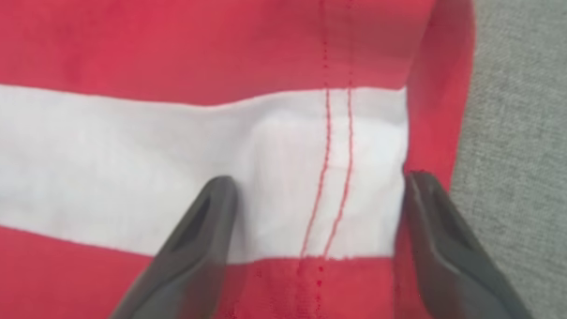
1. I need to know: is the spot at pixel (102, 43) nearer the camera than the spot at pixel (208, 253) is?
No.
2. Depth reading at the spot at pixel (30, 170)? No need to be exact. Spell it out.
Five inches.
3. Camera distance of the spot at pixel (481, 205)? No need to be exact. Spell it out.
Four inches.
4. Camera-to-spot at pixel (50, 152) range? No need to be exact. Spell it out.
Five inches.
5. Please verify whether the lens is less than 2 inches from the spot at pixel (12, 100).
No.
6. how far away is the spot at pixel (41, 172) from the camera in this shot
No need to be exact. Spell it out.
Five inches.
